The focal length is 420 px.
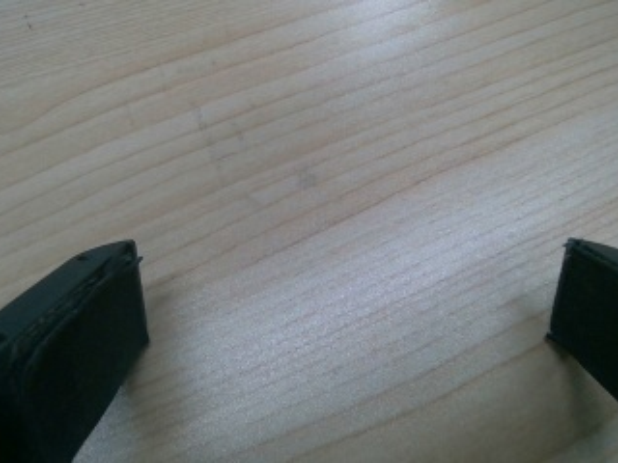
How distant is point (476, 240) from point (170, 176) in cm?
8.3

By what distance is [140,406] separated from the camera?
90 mm

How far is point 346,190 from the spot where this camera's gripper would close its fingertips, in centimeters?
1.9

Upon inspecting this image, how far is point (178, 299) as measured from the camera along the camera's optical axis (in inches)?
3.96

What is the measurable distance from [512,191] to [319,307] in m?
0.062

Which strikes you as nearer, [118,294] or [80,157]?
[118,294]

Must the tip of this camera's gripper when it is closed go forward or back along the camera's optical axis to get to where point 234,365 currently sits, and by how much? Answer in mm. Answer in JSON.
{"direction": "back", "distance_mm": 20}

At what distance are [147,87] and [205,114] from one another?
2.3 centimetres

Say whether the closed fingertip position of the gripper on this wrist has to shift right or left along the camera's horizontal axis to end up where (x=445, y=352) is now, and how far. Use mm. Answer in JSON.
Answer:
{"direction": "right", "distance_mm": 23}

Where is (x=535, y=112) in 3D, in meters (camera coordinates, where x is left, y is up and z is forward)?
(-0.068, 0.036, 0.126)

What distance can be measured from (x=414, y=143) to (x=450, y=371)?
0.063 m

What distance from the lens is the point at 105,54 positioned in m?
0.137

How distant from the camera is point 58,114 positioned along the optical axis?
0.126 meters

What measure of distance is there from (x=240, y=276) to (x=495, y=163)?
0.077 meters

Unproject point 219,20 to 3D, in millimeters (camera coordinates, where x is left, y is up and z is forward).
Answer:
(31, 73, 144)

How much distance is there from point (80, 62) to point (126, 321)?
0.330 ft

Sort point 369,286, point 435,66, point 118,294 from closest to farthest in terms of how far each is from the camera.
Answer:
point 118,294
point 369,286
point 435,66

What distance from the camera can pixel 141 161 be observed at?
0.118m

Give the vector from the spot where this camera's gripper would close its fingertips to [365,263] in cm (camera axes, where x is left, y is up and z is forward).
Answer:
(-0.6, 0.0, -0.9)

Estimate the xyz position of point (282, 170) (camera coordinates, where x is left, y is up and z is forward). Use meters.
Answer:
(0.007, 0.017, 0.117)

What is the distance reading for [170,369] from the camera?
0.307 ft

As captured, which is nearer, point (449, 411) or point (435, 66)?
point (449, 411)

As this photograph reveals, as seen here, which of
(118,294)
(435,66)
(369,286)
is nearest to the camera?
(118,294)

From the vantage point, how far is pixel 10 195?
113mm

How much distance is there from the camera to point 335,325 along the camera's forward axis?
0.321 ft

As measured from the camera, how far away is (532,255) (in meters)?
0.105

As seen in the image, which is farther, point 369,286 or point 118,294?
point 369,286
